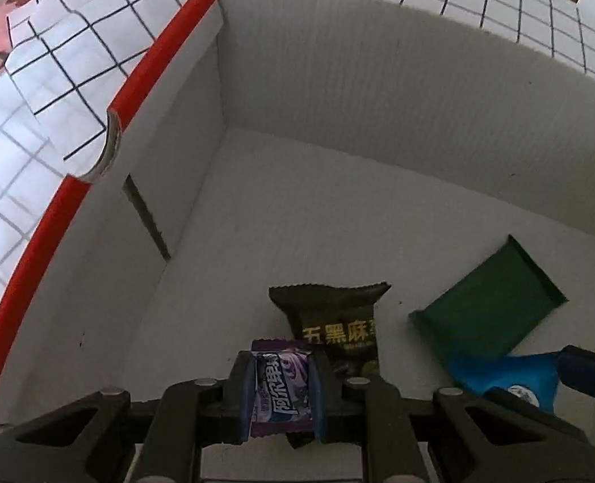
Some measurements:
> Find the distance between the surface at x=100, y=197 and the camera. (in centimetres)
approximately 13.6cm
> How far into the scene is the surface at x=310, y=8, counting from the camera (centimetres)?
approximately 17.9cm
> Compute the depth of the surface at x=169, y=227 in camera coordinates. (in centimetres)
approximately 20.8cm
